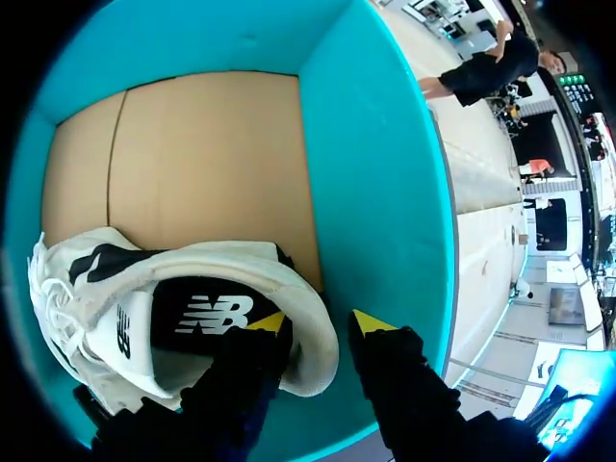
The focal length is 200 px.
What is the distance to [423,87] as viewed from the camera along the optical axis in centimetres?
117.2

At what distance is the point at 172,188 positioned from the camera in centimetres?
13.8

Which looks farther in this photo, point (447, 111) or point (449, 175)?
point (447, 111)

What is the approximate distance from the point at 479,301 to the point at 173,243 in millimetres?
3363

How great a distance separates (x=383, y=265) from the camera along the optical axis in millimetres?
124

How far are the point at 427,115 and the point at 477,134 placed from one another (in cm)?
393.7

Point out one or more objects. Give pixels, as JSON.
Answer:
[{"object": "white sneaker", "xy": [126, 279]}]

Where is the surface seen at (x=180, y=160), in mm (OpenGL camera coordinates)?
(-125, 68, -139)

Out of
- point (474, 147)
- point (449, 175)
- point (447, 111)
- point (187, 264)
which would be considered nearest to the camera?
point (187, 264)

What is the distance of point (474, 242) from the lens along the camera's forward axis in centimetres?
202.0

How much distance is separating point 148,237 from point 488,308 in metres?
4.123

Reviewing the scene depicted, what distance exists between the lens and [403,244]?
10.7cm

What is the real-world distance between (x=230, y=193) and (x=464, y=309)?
2718 millimetres

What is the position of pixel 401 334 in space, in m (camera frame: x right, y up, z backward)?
(0.037, -0.045, -0.080)

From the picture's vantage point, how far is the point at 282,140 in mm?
182

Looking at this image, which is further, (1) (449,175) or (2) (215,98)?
(1) (449,175)

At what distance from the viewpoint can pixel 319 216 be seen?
7.48 inches

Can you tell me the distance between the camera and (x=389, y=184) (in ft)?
0.359
